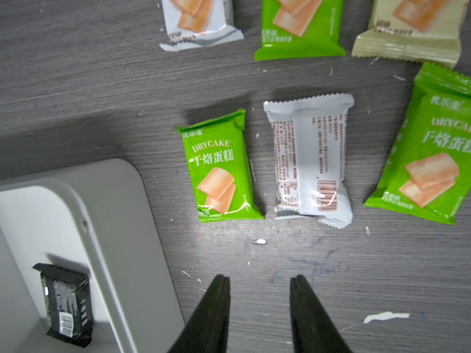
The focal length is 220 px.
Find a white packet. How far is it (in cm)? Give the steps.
Location: (308, 122)
Opposite edges: (307, 215), (309, 98)
Apparent size = √((309 - 307)² + (215 - 98)²) = 117 px
True size ≈ 7.3 cm
Depth = focal length × true size / apparent size = 220 × 7.3 / 117 = 13.7 cm
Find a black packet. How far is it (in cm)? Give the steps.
Location: (63, 282)
Opposite edges: (46, 308), (90, 299)
Apparent size = √((90 - 46)² + (308 - 299)²) = 45 px
True size ≈ 4.4 cm
Depth = focal length × true size / apparent size = 220 × 4.4 / 45 = 21.5 cm
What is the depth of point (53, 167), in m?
0.203
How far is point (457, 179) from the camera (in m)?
0.127
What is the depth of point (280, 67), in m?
0.144
